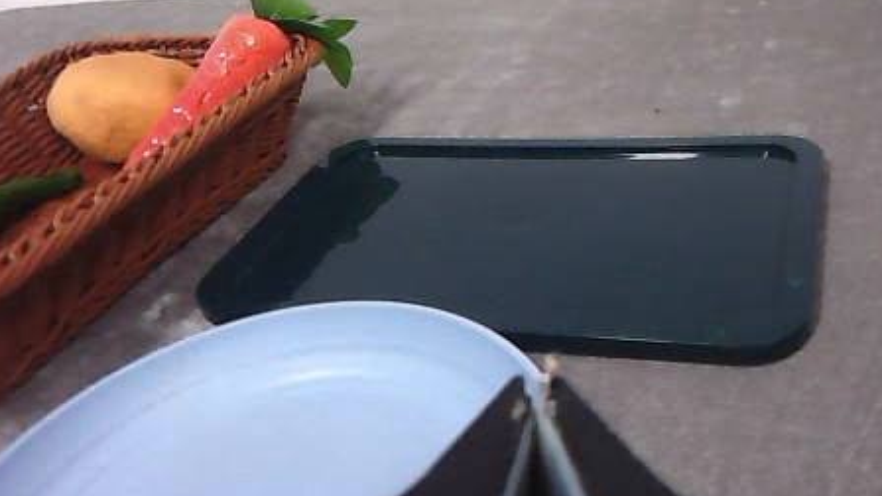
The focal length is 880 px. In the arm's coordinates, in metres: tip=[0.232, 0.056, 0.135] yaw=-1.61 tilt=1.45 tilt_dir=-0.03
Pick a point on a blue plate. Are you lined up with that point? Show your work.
Blue plate: at (227, 469)
Where the gripper would land if it went straight down: below the image
Offset right in the image ≈ -0.118 m
Offset up in the image ≈ 0.131 m
Image right, in the arm's axes = (cos(yaw), sin(yaw)) = (cos(-1.61), sin(-1.61)) = (-0.039, -0.999)
Image up, in the arm's axes = (-sin(yaw), cos(yaw)) = (0.999, -0.039)
Move = offset right × image right + offset up × image up = -0.118 × (-0.039, -0.999) + 0.131 × (0.999, -0.039) = (0.135, 0.113) m
Goal = tip + move = (0.232, 0.056) + (0.135, 0.113) = (0.367, 0.169) m
Length of the move = √(0.135² + 0.113²) = 0.176 m
Lined up (within 0.02 m)? 0.176 ≥ 0.02, so no
